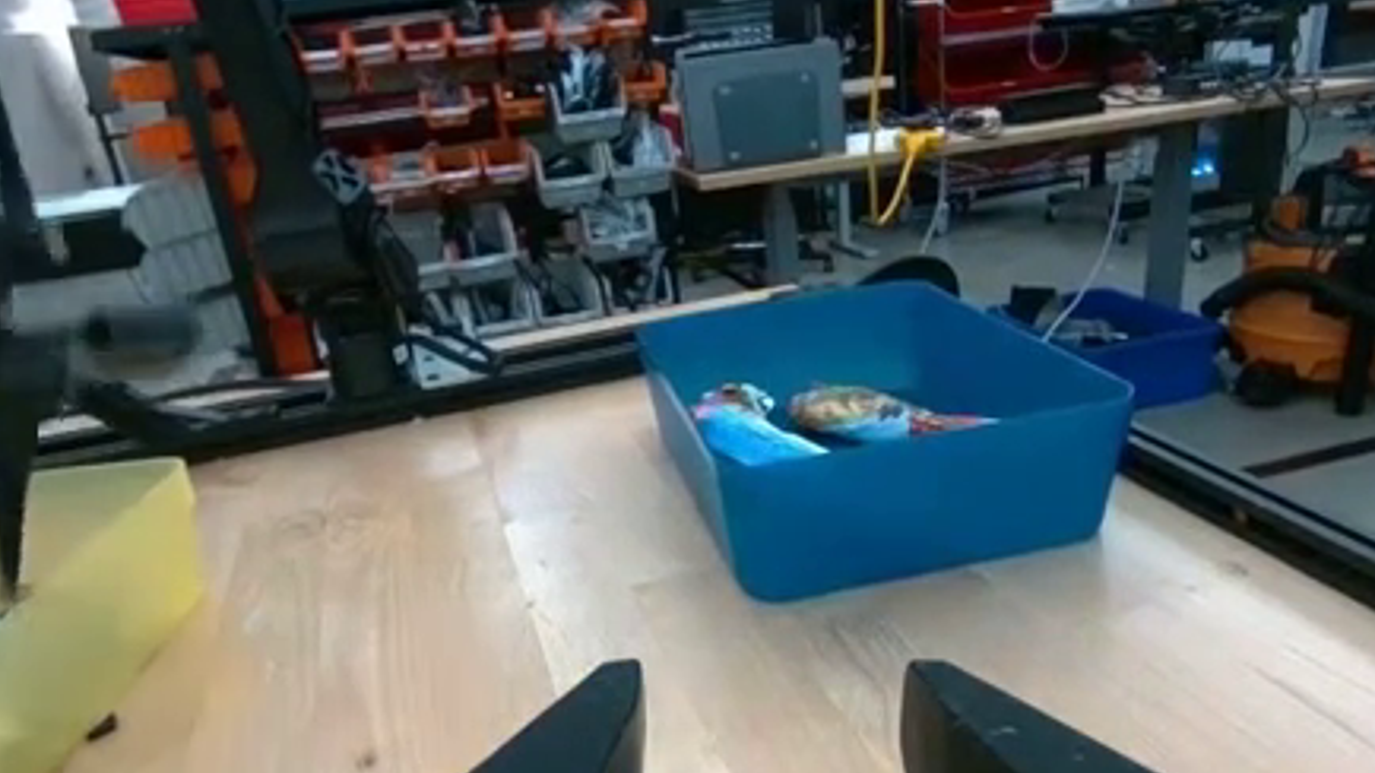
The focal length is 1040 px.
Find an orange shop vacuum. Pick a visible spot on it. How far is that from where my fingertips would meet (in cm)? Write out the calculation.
Where the fingertips would meet: pixel (773, 699), depth ≈ 10.9 cm
Orange shop vacuum: pixel (1329, 302), depth ≈ 233.5 cm
Ahead = object depth - fingertip depth = 233.5 - 10.9 = 222.6 cm
Right of the fingertips ≈ 148.7 cm
Down from the fingertips ≈ -52.4 cm
Distance = sqrt(ahead^2 + right^2 + down^2) = sqrt(222.6^2 + 148.7^2 + (-52.4)^2) = 272.8 cm
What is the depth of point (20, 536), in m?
0.377
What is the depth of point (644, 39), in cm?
207.4
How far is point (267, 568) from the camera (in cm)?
54.7
